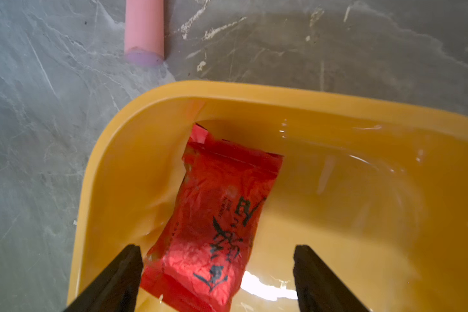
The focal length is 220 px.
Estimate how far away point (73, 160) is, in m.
0.186
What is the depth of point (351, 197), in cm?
12.2
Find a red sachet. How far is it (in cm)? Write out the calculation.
Location: (197, 258)
Edge pixels: (172, 215), (252, 244)
Size in the image = sqrt((252 - 172)^2 + (244 - 215)^2) = 85 px
True size ≈ 4.6 cm
Depth = focal length * true size / size in the image = 220 * 4.6 / 85 = 11.9 cm
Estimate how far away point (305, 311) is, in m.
0.084
